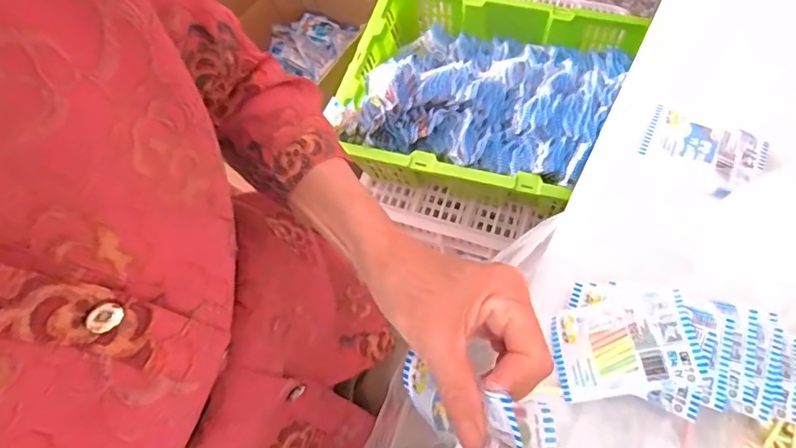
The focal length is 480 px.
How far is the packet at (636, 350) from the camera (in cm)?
35.2
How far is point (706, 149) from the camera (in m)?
0.436
